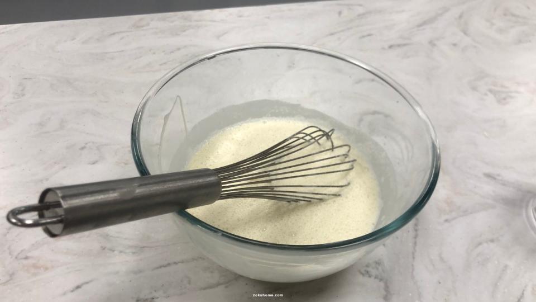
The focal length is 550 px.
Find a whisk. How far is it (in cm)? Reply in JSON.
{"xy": [196, 187], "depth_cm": 36.5}
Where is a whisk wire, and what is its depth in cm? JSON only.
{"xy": [286, 169], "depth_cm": 51.6}
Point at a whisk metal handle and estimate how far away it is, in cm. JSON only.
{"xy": [117, 201], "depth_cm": 31.4}
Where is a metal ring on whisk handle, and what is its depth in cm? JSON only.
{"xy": [35, 221], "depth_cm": 28.5}
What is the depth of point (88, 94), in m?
0.618
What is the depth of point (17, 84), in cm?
61.9
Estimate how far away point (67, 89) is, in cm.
62.2
